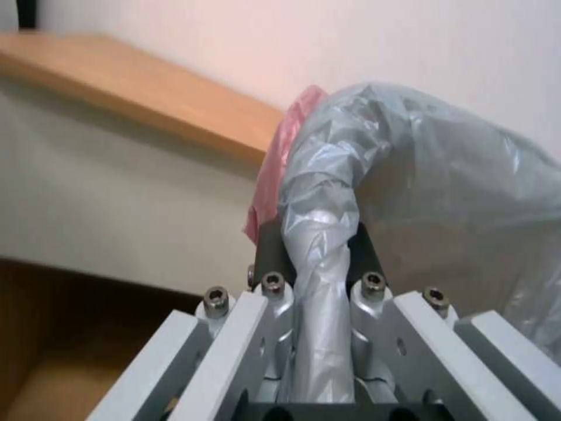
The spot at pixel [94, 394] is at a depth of 0.44 m.
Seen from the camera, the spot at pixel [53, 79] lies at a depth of 0.23 m.
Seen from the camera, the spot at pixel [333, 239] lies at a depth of 0.11 m.
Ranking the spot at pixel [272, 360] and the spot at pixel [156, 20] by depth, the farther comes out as the spot at pixel [156, 20].
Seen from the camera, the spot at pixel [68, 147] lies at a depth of 0.26 m.
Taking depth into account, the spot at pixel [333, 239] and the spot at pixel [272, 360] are 0.04 m apart.
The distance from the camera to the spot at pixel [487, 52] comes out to 0.69 m.
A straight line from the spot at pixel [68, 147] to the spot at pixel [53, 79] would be 0.05 m long.
